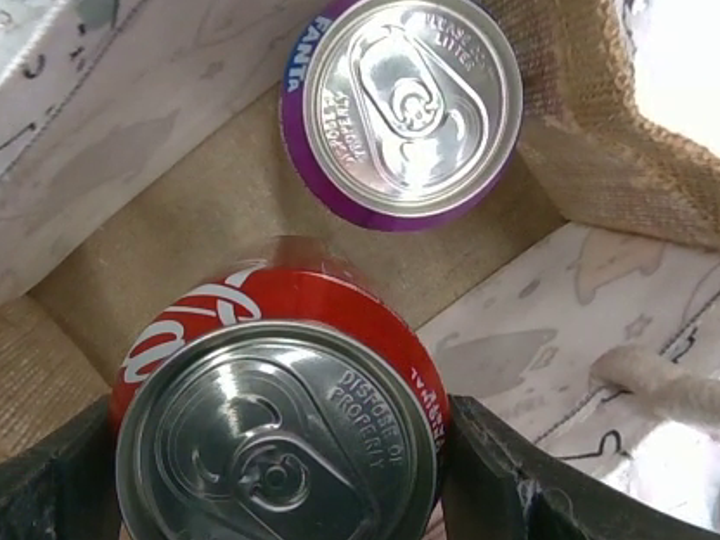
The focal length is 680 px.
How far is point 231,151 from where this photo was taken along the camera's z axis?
10.85 inches

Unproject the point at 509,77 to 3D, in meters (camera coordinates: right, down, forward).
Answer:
(0.036, -0.046, 0.170)

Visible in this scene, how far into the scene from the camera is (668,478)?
329 mm

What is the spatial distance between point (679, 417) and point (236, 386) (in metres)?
0.093

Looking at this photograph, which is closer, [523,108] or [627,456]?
[627,456]

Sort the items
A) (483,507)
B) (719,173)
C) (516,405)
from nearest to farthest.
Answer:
(483,507) < (719,173) < (516,405)

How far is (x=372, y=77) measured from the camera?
0.548 ft

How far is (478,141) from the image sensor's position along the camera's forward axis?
0.172 m

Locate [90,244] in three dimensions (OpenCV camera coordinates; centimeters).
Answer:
(-11.1, -1.0, 27.5)

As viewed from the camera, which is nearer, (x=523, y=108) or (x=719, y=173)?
(x=719, y=173)

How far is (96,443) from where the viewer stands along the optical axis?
111 millimetres

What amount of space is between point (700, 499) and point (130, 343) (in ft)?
0.918

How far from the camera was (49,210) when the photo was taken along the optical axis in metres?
0.204

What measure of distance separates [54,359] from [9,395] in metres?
0.040

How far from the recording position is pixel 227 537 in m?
0.112

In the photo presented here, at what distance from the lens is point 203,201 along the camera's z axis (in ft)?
0.911

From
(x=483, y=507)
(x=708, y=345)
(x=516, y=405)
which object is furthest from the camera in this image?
(x=516, y=405)

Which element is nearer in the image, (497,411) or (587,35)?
(587,35)

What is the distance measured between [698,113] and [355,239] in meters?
0.153

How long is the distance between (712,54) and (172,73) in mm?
222

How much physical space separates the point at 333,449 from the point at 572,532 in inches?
1.84

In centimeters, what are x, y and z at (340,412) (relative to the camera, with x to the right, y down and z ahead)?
(-0.3, 2.4, 11.2)

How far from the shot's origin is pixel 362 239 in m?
0.286
